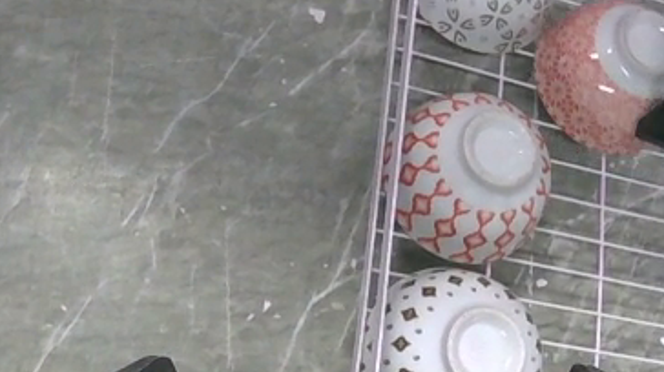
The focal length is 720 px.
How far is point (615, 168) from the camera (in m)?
0.572
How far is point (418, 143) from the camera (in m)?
0.438
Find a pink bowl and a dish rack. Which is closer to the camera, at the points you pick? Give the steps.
Pink bowl: pixel (608, 61), depth ≈ 48.6 cm
Dish rack: pixel (617, 272), depth ≈ 55.3 cm
Compare the depths: 48.6 < 55.3
Closer: pink bowl
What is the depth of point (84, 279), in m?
0.447
